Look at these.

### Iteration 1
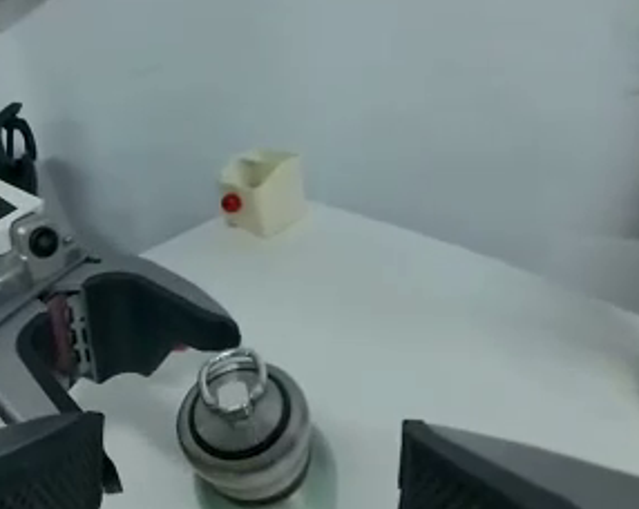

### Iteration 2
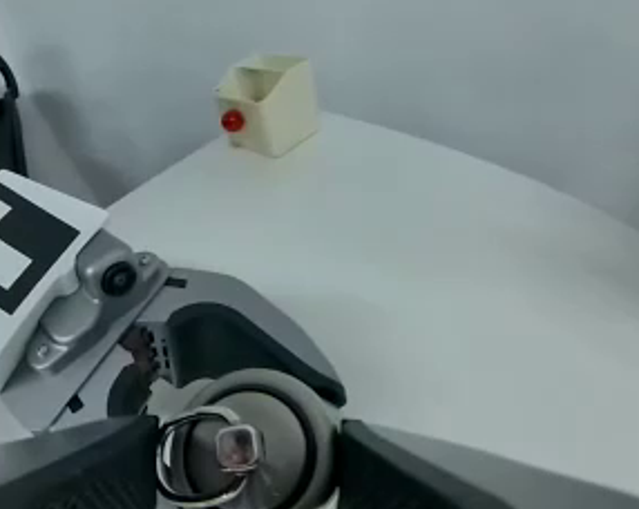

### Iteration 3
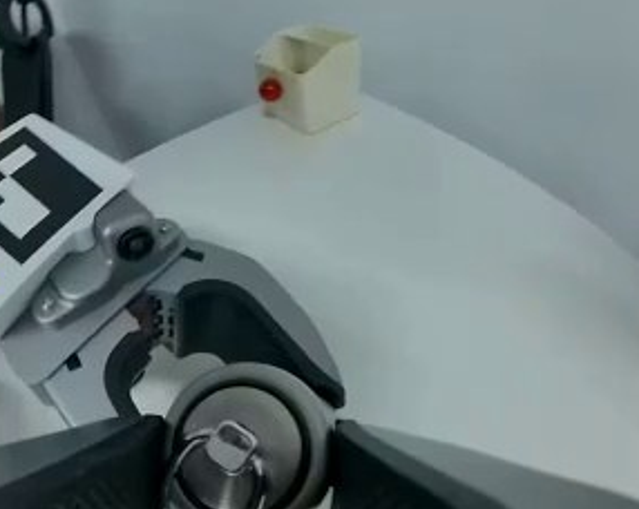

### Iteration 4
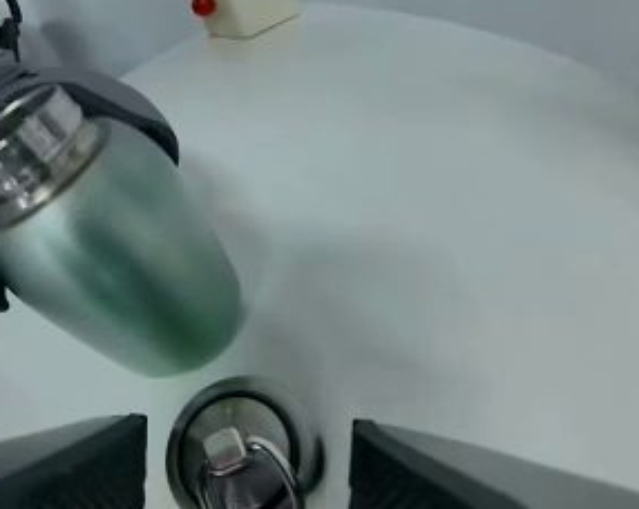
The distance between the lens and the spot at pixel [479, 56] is 0.277 meters.
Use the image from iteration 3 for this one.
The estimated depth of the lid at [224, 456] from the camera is 0.077 meters.
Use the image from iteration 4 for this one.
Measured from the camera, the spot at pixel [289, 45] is 0.362 meters away.
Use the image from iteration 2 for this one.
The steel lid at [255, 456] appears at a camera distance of 0.080 meters.
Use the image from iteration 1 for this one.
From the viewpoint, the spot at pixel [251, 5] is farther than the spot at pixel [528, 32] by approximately 0.078 meters.
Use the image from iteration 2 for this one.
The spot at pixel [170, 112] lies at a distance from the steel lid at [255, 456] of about 0.923 meters.
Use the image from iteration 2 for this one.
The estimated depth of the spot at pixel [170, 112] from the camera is 0.804 meters.
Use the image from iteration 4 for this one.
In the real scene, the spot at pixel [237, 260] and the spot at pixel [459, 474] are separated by 0.158 meters, point to point.
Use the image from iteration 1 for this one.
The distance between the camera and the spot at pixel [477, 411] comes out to 0.259 meters.
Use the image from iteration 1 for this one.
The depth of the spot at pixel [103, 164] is 0.910 meters.
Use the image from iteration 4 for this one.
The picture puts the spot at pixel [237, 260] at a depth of 0.191 meters.
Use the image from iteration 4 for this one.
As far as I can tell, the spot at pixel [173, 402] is 0.145 meters from the camera.
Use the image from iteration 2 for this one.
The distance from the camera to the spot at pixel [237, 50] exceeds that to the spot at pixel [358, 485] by 0.554 meters.
